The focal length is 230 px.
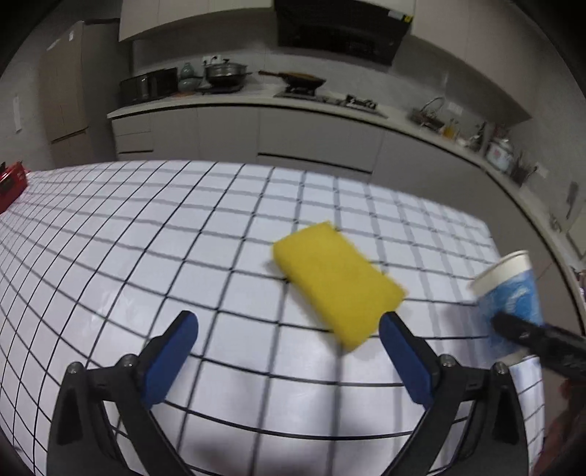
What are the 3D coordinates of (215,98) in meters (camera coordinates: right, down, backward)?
(-0.447, -0.966, -1.132)

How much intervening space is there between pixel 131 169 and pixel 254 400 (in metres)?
0.40

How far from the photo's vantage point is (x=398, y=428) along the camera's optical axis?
0.10 meters

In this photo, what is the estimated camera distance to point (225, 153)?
55.61 inches

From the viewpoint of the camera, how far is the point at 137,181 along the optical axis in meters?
0.28

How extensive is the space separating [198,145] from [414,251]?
156.5cm

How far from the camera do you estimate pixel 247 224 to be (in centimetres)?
23.1

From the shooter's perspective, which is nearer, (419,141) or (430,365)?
(430,365)

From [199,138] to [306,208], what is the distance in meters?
1.44

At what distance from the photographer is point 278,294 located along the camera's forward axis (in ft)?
0.58

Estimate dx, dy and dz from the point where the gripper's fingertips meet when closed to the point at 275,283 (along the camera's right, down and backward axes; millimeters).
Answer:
(-9, -8, -52)

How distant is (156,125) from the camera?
4.097 ft

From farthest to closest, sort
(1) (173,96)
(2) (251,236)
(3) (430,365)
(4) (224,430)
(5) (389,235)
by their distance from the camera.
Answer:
(1) (173,96), (5) (389,235), (2) (251,236), (4) (224,430), (3) (430,365)

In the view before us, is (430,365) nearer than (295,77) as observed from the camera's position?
Yes

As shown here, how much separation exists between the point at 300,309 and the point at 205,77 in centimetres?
178.8

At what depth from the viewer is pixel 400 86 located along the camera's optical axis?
127.7 centimetres

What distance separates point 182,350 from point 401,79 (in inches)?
81.35

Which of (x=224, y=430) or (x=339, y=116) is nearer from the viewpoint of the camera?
(x=224, y=430)

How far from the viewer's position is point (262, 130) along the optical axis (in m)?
1.26

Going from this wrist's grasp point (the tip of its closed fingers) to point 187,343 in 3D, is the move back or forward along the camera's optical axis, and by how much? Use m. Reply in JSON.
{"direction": "back", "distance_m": 0.035}

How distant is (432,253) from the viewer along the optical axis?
228 mm

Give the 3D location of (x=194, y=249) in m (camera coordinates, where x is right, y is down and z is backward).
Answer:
(-0.087, -0.001, -0.201)

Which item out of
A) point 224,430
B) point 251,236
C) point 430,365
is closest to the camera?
point 430,365

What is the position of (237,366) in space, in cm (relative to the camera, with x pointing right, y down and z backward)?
(-3.3, 7.7, -13.3)

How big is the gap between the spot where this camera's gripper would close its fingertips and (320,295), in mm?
47

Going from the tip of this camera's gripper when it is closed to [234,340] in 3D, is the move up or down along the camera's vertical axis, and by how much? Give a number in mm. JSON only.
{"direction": "down", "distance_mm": 28}

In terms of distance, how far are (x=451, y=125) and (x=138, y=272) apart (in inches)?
81.25
